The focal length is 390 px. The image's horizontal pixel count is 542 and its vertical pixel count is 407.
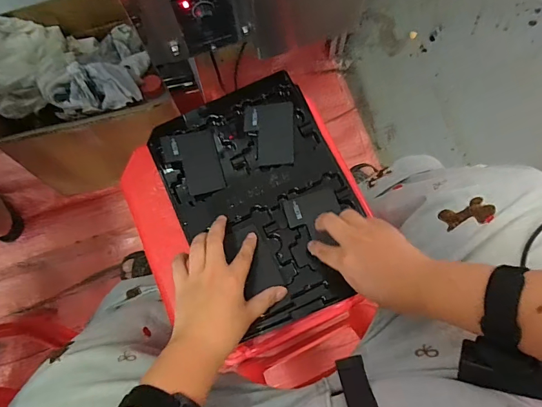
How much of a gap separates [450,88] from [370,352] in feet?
3.157

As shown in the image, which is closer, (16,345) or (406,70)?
(16,345)

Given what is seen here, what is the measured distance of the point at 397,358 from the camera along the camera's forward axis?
386 mm

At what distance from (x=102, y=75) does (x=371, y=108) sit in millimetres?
712

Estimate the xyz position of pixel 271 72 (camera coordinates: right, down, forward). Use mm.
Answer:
(1, -378, 1112)

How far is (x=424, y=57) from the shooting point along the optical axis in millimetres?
1144

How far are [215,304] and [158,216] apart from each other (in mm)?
200

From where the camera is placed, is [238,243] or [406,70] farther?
[406,70]

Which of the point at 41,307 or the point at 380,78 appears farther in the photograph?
the point at 380,78

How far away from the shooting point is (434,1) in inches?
46.00

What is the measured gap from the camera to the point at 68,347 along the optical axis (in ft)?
1.524

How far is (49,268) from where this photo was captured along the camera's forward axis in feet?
3.410

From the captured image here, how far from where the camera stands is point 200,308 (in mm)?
377

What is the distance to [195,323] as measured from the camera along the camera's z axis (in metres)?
0.368

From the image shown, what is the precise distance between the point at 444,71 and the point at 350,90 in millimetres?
289

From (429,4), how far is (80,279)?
50.33 inches

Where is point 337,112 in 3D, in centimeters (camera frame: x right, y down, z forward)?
(18.6, -25.2, 107.6)

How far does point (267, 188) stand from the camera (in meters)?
0.498

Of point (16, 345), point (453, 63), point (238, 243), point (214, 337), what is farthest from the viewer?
point (453, 63)

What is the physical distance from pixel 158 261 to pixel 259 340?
35.6cm

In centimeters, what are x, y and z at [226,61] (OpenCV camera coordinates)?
(-12.6, -40.0, 108.7)

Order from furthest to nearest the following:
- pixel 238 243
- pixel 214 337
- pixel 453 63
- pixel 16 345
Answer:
1. pixel 453 63
2. pixel 16 345
3. pixel 238 243
4. pixel 214 337

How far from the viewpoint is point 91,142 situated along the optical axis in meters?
0.901
